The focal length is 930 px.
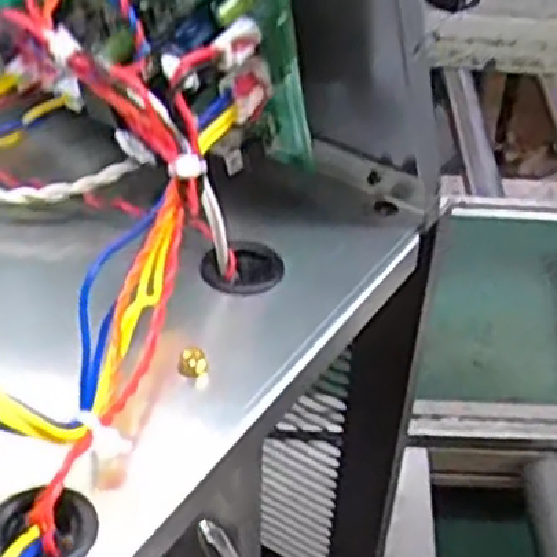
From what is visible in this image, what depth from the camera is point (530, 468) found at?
0.830m

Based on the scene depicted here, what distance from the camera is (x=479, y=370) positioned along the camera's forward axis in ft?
3.062

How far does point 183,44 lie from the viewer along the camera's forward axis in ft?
1.027

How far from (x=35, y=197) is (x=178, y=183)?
0.229 ft

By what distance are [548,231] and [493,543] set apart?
1.775ft

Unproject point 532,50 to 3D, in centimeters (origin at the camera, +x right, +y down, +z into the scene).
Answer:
(17.5, -15.6, 64.1)

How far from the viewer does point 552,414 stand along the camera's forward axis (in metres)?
0.872

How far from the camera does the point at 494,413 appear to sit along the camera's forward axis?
873 millimetres

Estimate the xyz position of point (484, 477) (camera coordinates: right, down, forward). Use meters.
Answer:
(0.201, 0.195, 0.881)

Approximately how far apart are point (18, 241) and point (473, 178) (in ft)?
3.155

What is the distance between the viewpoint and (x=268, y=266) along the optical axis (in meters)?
0.347

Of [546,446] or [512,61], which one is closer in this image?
[512,61]

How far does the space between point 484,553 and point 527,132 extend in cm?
87.3

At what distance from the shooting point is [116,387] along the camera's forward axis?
0.277 metres

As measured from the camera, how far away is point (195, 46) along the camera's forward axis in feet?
1.021

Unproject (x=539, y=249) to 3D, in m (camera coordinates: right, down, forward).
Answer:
(0.309, -0.034, 1.083)

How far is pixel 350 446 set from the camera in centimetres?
51.7

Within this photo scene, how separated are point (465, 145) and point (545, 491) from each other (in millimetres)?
607

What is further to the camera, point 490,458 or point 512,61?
point 490,458

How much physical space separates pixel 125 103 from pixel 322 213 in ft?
0.379
